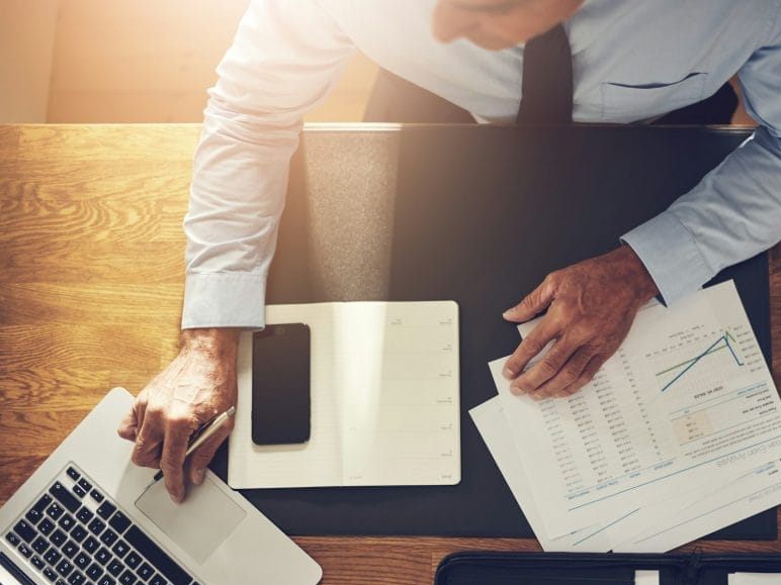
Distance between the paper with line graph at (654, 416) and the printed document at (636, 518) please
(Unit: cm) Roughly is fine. Roughly 12 cm in a straight line.
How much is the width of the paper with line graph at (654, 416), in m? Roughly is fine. Probably around 0.24 m.
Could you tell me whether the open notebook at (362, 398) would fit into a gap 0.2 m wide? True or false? false
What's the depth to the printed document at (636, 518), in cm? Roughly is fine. 125 cm or so.
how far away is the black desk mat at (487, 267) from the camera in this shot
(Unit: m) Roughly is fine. Estimated at 1.29 m.
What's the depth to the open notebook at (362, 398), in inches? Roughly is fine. It's roughly 50 in from the lens.
